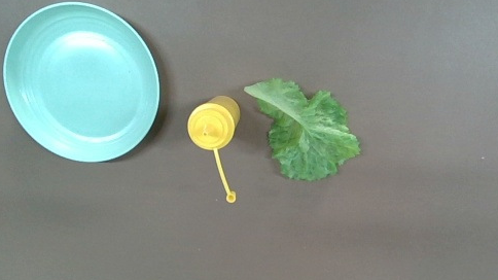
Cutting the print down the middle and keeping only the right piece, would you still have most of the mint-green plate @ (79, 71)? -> no
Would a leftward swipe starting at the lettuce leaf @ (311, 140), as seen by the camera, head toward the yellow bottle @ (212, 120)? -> yes
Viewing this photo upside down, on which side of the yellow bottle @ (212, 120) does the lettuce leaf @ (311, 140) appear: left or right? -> left
